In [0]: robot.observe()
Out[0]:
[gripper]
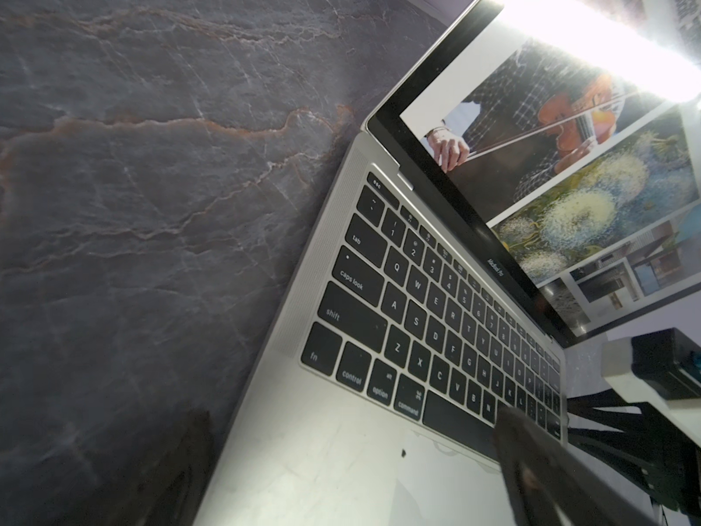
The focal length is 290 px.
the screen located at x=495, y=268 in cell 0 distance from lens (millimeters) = 237
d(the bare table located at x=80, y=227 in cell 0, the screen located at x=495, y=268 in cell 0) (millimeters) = 247
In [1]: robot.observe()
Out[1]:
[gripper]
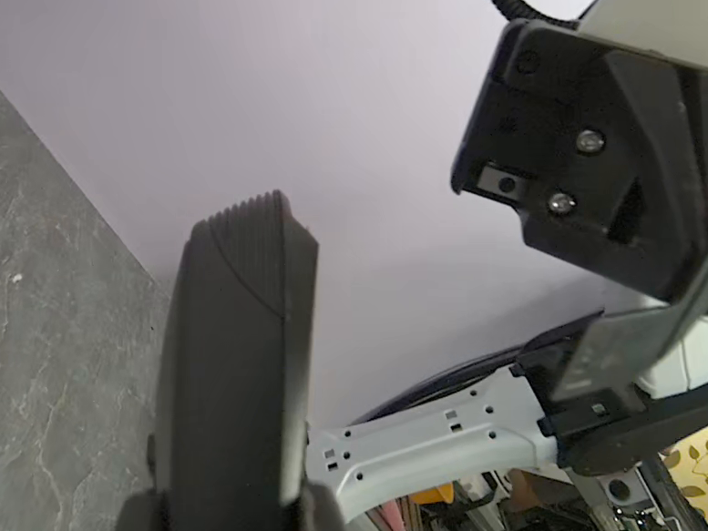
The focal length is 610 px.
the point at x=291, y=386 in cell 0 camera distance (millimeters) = 115
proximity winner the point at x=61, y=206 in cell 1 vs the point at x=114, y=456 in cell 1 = point at x=114, y=456 in cell 1
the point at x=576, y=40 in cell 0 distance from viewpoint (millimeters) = 142
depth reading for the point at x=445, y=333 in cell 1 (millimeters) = 879
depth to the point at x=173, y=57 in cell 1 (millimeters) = 666
